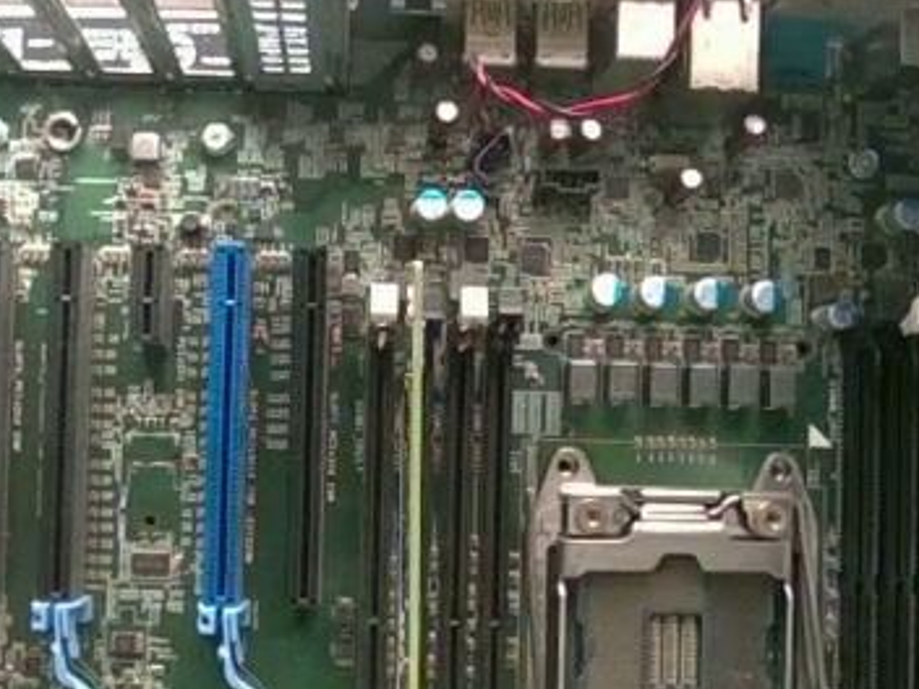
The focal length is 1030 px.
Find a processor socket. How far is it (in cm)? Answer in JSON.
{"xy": [677, 640], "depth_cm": 26.4}
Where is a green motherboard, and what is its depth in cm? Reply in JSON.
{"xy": [129, 541], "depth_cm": 26.4}
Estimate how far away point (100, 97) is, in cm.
26.8
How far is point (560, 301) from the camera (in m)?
0.268
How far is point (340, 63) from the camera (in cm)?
25.2
